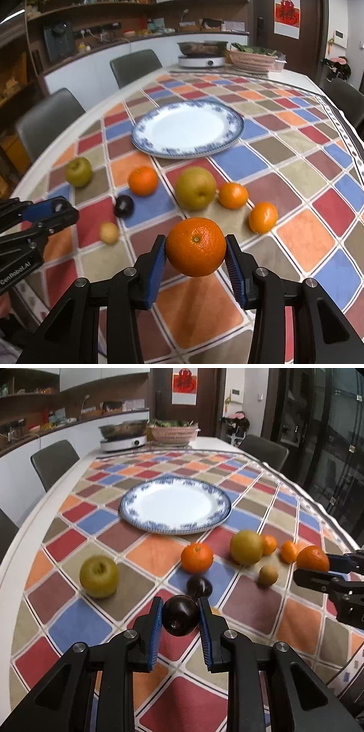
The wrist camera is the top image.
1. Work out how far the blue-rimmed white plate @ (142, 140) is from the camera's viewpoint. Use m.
0.300
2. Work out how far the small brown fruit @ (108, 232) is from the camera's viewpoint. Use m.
0.174
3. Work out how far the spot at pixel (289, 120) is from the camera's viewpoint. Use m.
0.330
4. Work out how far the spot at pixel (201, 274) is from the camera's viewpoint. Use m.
0.096
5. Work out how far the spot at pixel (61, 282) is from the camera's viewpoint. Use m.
0.152
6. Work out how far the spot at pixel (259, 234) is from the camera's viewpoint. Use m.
0.173
